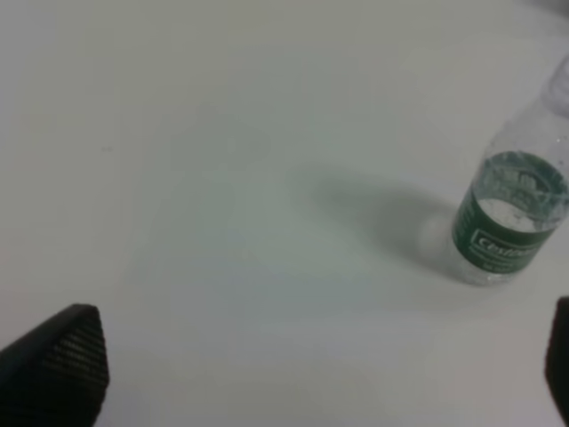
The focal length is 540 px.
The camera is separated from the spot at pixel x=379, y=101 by 516 millimeters.
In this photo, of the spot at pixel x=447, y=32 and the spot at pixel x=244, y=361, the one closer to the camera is the spot at pixel x=244, y=361.
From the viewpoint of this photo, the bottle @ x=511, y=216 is 319 millimeters away.
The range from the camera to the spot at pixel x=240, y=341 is 367 millimeters.
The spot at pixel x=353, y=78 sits 537 millimeters from the camera.
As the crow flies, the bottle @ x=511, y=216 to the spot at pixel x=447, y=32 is 327 millimeters.
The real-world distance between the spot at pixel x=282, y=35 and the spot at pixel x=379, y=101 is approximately 140 millimeters.
